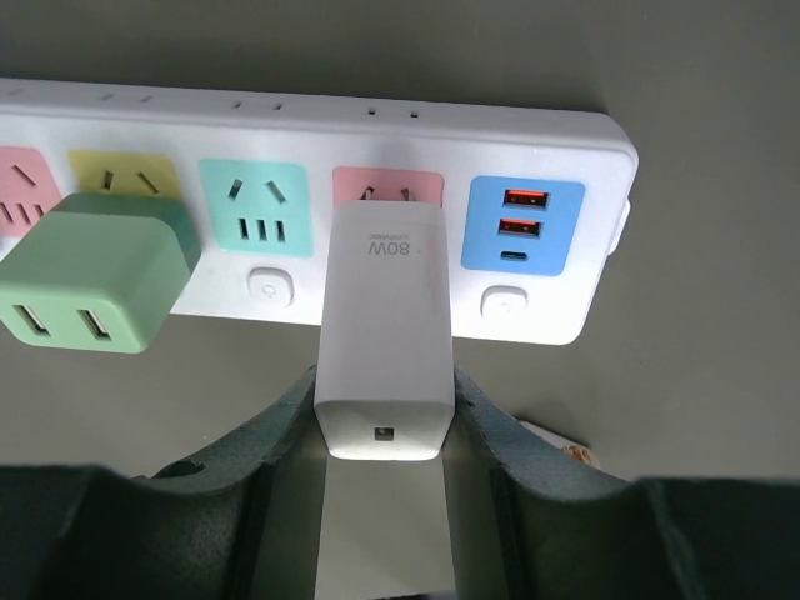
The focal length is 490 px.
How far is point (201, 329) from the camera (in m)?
0.232
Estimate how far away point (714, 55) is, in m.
0.144
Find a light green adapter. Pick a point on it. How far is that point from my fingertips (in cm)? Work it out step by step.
Where the fingertips would meet: at (387, 370), depth: about 14.9 cm
Light green adapter: at (94, 281), depth: about 12.8 cm
Forward = object depth - fingertip depth = 12.8 - 14.9 = -2.1 cm
Right of the fingertips: about -7.7 cm
Down from the fingertips: about -2.6 cm
Straight-line distance = sqrt(forward^2 + right^2 + down^2) = sqrt((-2.1)^2 + (-7.7)^2 + (-2.6)^2) = 8.4 cm
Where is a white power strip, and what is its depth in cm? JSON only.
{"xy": [550, 150], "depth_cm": 13.6}
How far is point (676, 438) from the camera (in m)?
0.257
